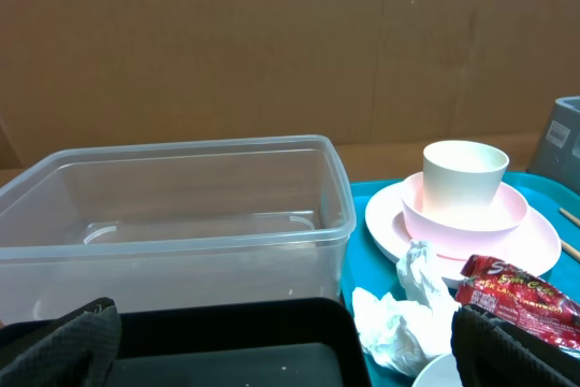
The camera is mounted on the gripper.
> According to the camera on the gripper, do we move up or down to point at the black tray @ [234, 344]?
down
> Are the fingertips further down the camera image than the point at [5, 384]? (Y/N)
N
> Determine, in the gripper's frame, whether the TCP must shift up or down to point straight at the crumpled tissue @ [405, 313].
down
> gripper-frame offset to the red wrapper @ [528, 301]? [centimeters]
18.6 right, 11.9 down and 13.3 forward
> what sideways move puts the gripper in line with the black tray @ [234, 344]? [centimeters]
4.1 left
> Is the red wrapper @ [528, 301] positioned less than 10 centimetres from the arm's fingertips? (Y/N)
N
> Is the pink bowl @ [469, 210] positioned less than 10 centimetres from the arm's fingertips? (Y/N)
N
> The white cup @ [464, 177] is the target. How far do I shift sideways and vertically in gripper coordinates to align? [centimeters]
16.1 right and 5.3 down
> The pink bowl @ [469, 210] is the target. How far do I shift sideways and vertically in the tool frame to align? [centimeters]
17.3 right and 8.6 down
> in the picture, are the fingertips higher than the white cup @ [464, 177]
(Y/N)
N
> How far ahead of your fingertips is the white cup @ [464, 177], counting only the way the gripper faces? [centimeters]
22.1
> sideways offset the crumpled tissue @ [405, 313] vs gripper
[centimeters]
8.2 right
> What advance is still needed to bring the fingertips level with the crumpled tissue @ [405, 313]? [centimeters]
11.1
